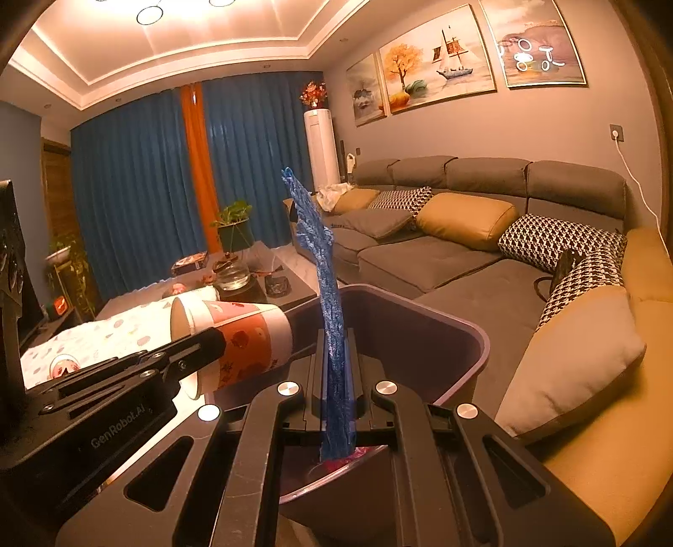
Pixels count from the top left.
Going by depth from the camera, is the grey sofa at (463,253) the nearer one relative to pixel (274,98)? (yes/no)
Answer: Yes
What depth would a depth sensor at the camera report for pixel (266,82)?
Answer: About 2.67 m
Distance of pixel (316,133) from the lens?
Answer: About 2.91 m
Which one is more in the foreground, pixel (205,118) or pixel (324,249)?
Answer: Pixel (324,249)
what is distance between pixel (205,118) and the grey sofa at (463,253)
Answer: About 3.20 m
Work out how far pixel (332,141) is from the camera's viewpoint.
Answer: About 3.01 m
